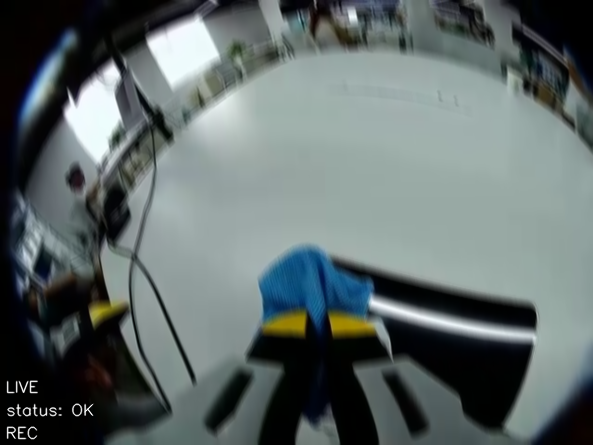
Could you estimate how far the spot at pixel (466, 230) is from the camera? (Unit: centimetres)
About 13.0 centimeters.

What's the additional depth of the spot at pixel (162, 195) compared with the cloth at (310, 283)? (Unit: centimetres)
It's 19.0 centimeters farther away.

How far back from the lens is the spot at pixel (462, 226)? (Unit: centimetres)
13.3 centimeters or so.

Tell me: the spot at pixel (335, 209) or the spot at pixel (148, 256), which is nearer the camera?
The spot at pixel (335, 209), it seems.

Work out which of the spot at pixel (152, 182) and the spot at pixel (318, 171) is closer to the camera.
It looks like the spot at pixel (318, 171) is nearer.

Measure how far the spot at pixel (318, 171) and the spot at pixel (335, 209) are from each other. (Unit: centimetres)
5.8 centimeters or so.

